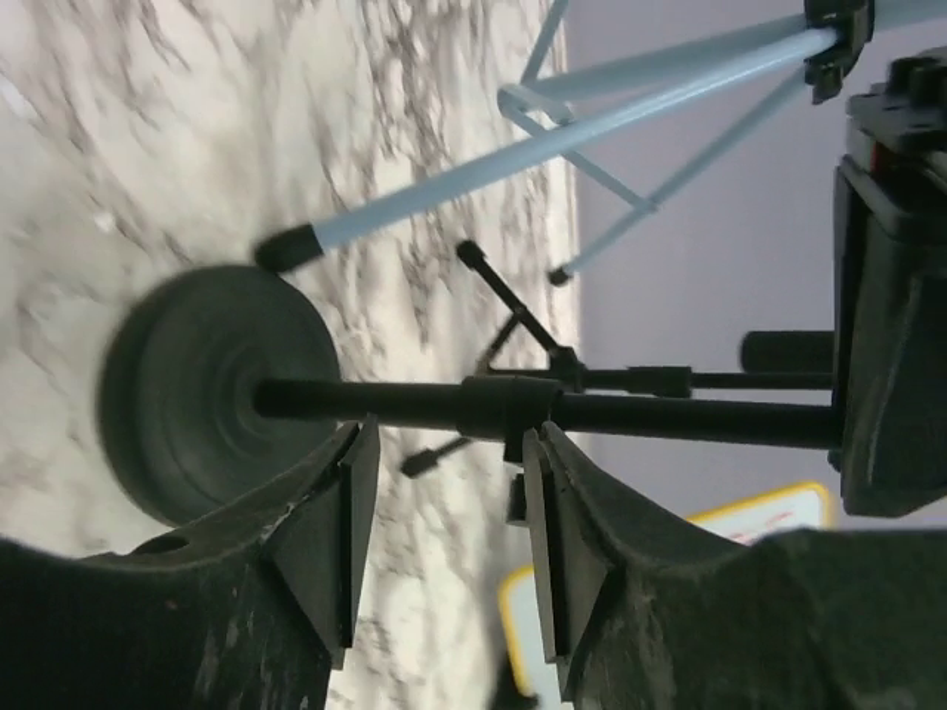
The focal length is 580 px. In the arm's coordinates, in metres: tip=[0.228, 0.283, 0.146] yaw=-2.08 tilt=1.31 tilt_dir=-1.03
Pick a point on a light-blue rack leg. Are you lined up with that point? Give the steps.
Light-blue rack leg: at (771, 48)
Where the gripper would land if lowered straight down: (175, 438)
Gap right in the picture ≈ 0.187 m
Gap up in the picture ≈ 0.196 m
Picture right, in the arm's axes = (cos(yaw), sin(yaw)) = (cos(-2.08), sin(-2.08)) = (-0.487, -0.873)
Picture up, in the arm's axes = (-sin(yaw), cos(yaw)) = (0.873, -0.487)
Move = gap right * picture right + gap up * picture up = 0.187 * (-0.487, -0.873) + 0.196 * (0.873, -0.487) = (0.080, -0.259) m
Goal = tip + move = (0.228, 0.283) + (0.080, -0.259) = (0.308, 0.024) m
Distance to move = sqrt(0.080^2 + (-0.259)^2) = 0.271 m
Lined up (within 0.02 m)? 0.271 >= 0.02, so no
